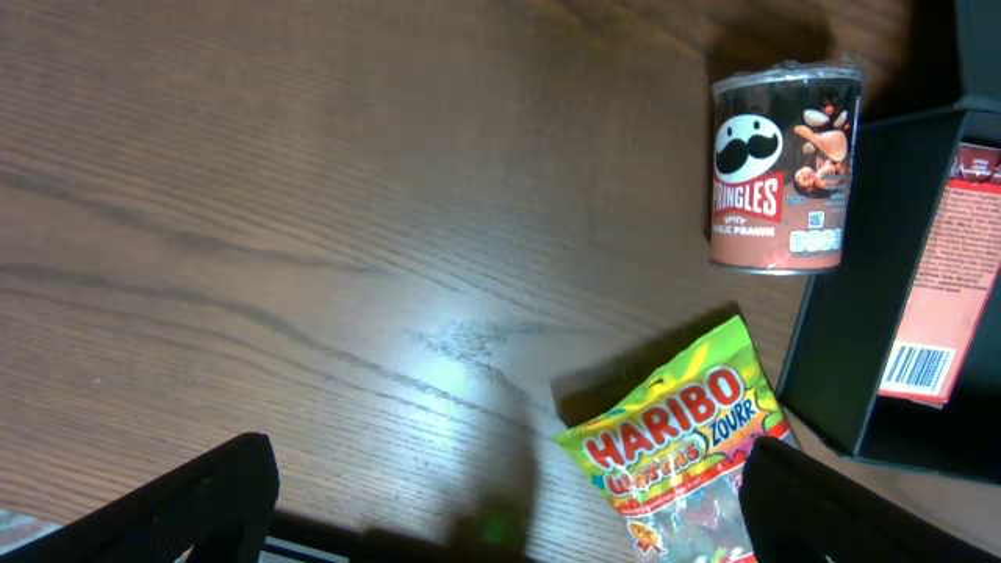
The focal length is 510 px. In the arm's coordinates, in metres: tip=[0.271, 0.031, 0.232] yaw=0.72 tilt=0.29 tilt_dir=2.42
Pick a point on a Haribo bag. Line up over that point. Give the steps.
Haribo bag: at (662, 451)
Going straight down, the gripper lands at: (516, 272)
Error right in the image ≈ 0.094 m
Error up in the image ≈ -0.111 m
Image right, in the arm's axes = (cos(yaw), sin(yaw)) = (cos(0.72), sin(0.72)) = (0.752, 0.659)
Image up, in the arm's axes = (-sin(yaw), cos(yaw)) = (-0.659, 0.752)
Move = error right * image right + error up * image up = 0.094 * (0.752, 0.659) + (-0.111) * (-0.659, 0.752) = (0.144, -0.022) m
Goal = tip + move = (0.271, 0.031) + (0.144, -0.022) = (0.415, 0.009) m
Length of the move = sqrt(0.144^2 + (-0.022)^2) = 0.146 m
Lined up already (within 0.02 m)? 0.146 >= 0.02, so no
